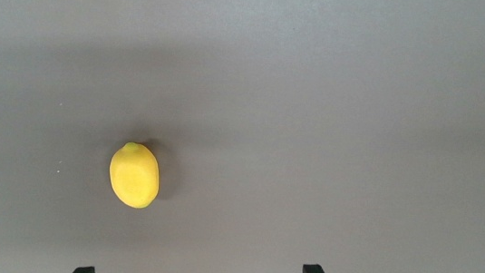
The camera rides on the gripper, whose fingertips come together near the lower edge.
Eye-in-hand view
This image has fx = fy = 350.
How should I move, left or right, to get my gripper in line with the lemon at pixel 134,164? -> left
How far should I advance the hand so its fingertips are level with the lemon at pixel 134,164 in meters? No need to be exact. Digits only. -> 0.28
